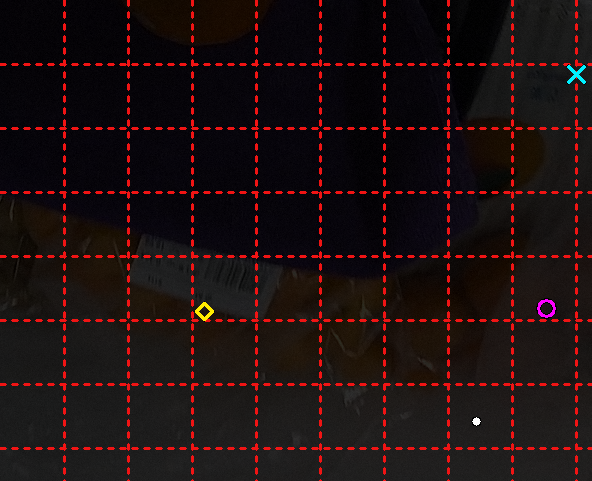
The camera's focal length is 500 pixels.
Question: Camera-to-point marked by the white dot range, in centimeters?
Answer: 27.2

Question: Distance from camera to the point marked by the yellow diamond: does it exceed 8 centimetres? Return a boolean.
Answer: true

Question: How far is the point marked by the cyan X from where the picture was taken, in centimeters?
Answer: 13.3

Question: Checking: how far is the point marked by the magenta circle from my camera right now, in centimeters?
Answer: 16.9

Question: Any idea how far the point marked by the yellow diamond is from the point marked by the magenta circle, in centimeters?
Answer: 13.3

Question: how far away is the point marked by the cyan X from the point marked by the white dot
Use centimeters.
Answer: 21.0

